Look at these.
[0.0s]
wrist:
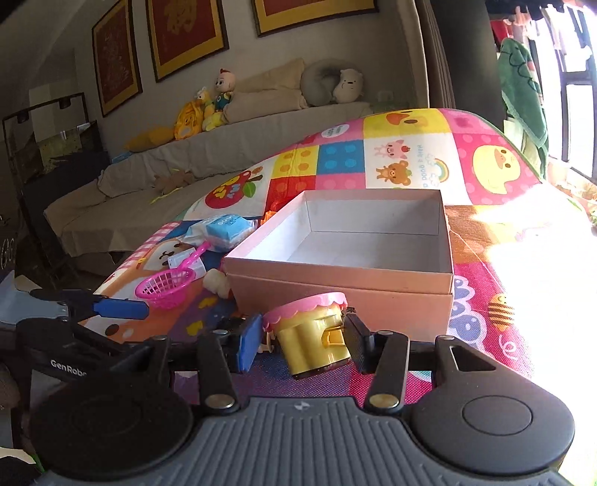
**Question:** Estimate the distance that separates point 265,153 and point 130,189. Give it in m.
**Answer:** ~1.296 meters

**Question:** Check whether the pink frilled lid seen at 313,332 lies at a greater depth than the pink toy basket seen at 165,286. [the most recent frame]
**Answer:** no

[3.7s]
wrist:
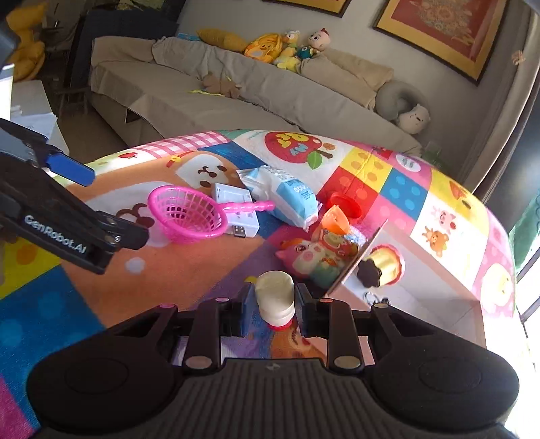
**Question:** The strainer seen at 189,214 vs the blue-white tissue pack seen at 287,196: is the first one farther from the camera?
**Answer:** no

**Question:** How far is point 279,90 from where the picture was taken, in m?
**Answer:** ~1.289 meters

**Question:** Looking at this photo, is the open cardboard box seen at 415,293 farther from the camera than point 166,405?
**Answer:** yes

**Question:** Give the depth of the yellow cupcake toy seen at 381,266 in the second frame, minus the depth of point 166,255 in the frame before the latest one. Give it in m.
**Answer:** -0.184 meters

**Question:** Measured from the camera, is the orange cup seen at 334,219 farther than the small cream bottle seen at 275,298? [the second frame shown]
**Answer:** yes

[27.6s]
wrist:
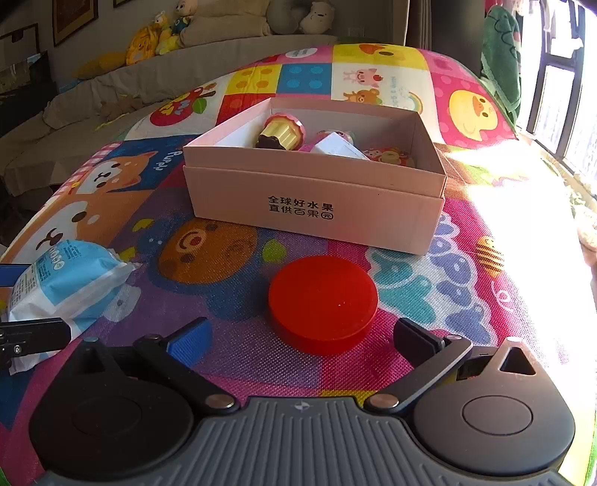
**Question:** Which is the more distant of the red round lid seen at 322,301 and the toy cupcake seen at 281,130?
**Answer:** the toy cupcake

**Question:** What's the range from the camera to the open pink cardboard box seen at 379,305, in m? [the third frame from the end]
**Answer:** ~0.210 meters

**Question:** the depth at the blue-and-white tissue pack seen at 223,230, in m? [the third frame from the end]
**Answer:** ~0.407 meters

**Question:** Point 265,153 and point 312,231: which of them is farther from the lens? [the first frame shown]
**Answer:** point 265,153

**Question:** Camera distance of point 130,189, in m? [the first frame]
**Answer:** ~1.887 meters

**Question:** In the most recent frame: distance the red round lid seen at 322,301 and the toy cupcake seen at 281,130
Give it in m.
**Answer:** ~0.229 meters

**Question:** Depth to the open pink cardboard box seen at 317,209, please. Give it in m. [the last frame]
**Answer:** ~0.202 meters

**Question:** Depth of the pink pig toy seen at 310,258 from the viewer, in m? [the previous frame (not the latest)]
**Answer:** ~0.245 meters

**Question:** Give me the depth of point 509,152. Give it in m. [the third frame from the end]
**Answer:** ~0.454 meters

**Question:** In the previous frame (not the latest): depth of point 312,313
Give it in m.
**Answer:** ~0.099 meters

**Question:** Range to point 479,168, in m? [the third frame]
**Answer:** ~0.350 meters

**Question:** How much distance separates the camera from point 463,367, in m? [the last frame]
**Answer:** ~0.072 meters

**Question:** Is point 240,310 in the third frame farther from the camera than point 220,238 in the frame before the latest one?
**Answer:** no

